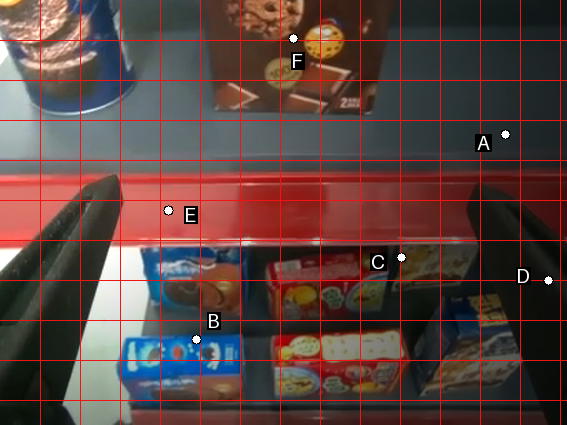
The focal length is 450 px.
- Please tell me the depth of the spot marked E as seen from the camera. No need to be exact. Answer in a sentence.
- From the viewpoint of this photo, the spot marked E is 224 mm away.
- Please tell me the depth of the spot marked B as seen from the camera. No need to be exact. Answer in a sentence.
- In camera coordinates, the spot marked B has a depth of 467 mm.
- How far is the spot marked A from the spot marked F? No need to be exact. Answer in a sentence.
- The straight-line distance between the spot marked A and the spot marked F is 121 mm.
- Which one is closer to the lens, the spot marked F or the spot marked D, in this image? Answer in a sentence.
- Of the spot marked F and the spot marked D, the one in front from the camera's view is the spot marked D.
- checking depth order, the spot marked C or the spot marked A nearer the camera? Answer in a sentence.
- The spot marked C and the spot marked A differ in depth, and the closer of them is the spot marked A.
